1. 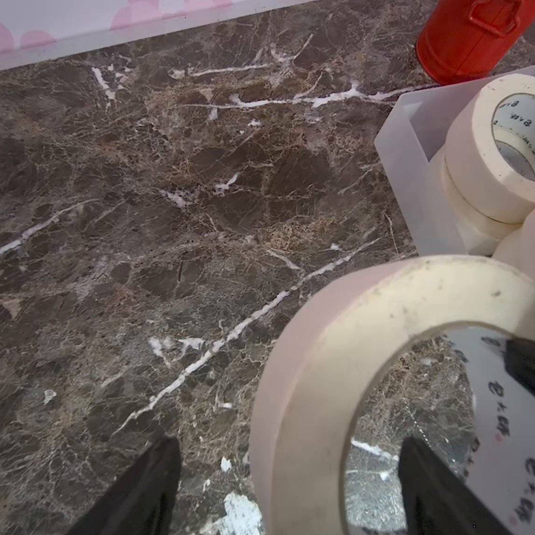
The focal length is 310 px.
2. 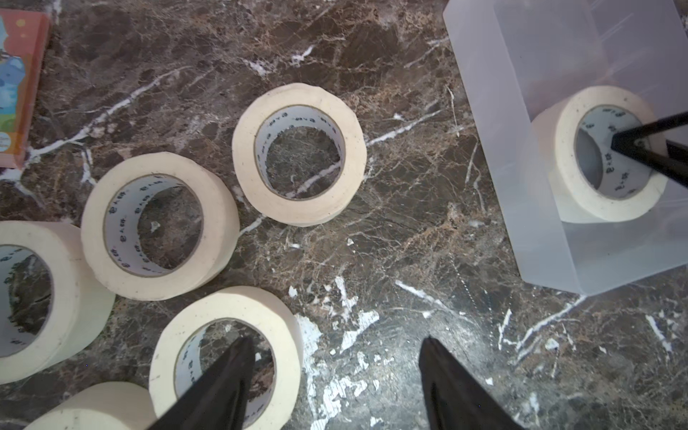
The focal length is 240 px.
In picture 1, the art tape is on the right.
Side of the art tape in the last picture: left.
